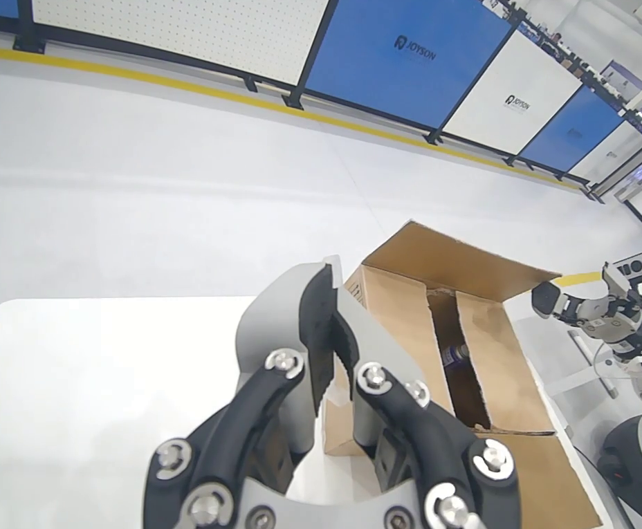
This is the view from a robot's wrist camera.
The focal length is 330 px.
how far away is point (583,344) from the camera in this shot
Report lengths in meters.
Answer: 1.988
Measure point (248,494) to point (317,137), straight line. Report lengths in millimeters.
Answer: 2354
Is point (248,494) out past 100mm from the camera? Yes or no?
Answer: no
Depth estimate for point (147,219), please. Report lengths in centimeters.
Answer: 132.3
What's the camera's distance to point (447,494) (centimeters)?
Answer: 5.6
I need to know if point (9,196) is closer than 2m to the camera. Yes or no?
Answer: yes
